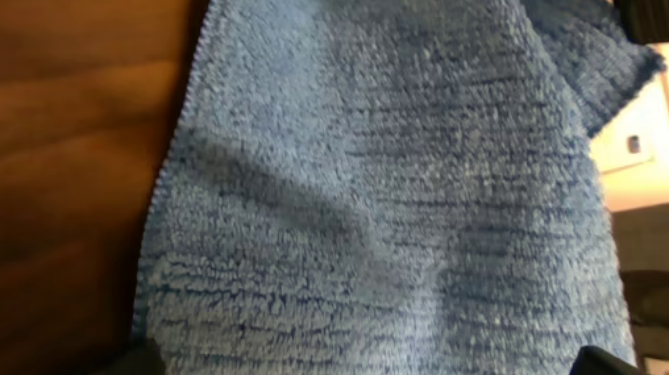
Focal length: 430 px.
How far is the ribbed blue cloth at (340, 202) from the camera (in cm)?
12.4
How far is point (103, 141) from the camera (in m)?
0.104
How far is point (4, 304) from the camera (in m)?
0.083
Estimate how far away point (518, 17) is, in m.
0.126
